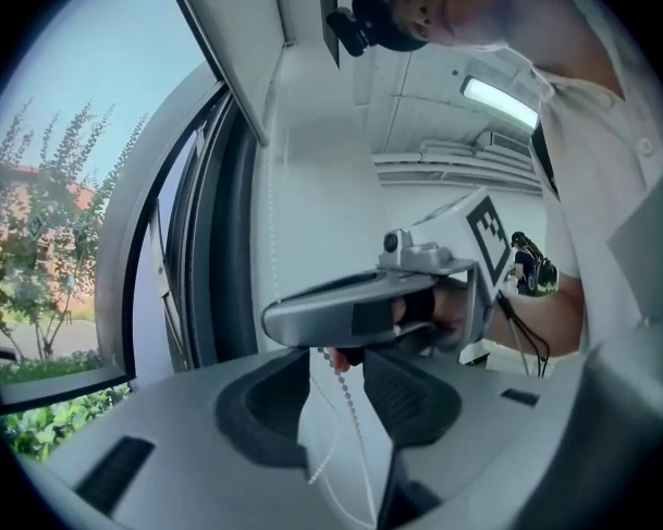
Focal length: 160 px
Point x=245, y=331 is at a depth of 20.4 cm.
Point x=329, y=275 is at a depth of 23.7 cm.
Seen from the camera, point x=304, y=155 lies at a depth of 27.9 cm.
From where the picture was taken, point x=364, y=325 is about 9.7 cm away.
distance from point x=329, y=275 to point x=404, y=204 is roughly 199.1 cm
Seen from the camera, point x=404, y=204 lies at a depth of 184.3 cm.
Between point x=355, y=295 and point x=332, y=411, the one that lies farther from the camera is point x=332, y=411.
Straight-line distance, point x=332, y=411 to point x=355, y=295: 23.2 cm.
